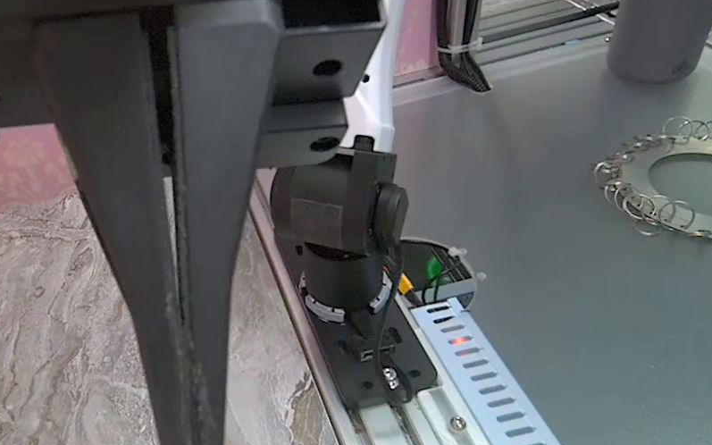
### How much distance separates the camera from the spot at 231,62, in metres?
It's roughly 0.105 m from the lens.

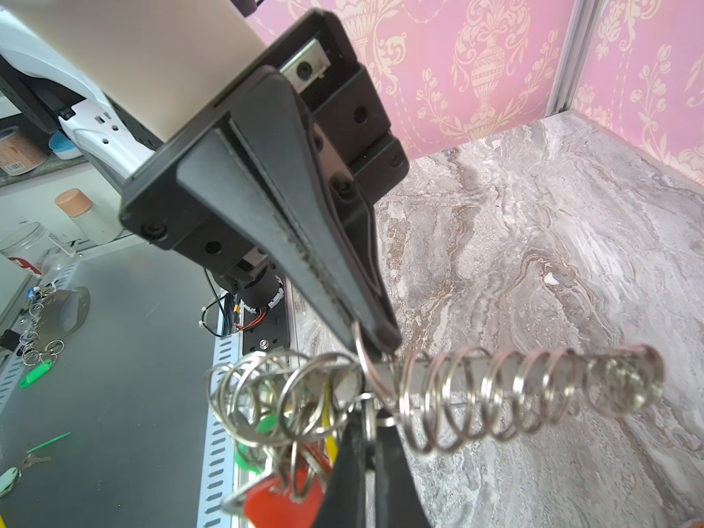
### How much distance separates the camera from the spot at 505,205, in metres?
It's roughly 0.531 m from the lens.

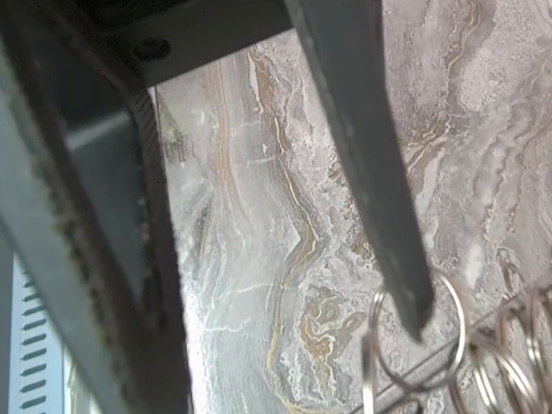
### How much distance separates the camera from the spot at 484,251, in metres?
It's roughly 0.420 m from the lens.

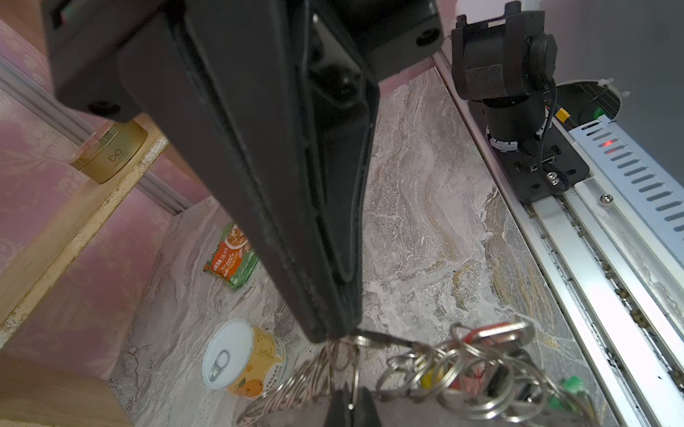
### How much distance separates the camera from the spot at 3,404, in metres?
It's roughly 0.363 m from the lens.

